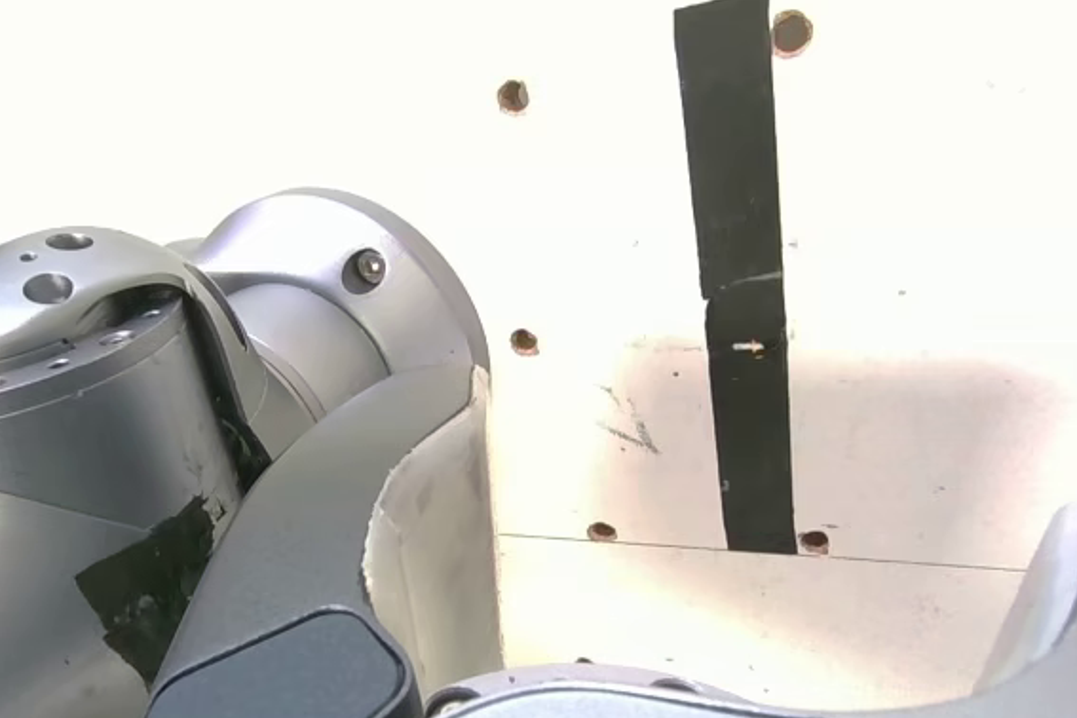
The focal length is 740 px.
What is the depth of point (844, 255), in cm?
17.4
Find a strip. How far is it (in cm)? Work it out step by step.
Pixel: (745, 289)
Edges: (699, 276), (783, 272)
Apparent size = √((783 − 699)² + (276 − 272)²) = 84 px
Real size ≈ 2.0 cm
Depth = focal length × real size / apparent size = 740 × 2.0 / 84 = 17.6 cm
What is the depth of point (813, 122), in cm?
16.3
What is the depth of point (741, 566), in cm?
23.1
